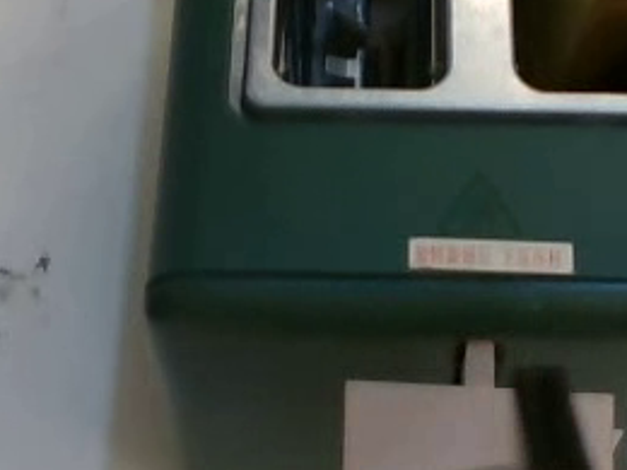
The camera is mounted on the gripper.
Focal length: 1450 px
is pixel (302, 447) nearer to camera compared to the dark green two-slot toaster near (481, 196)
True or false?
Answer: false
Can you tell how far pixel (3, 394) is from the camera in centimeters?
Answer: 43 cm
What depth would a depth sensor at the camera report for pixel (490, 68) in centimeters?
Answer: 28 cm
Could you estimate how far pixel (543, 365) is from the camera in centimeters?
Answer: 28 cm
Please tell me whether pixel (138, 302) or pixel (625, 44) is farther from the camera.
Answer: pixel (138, 302)
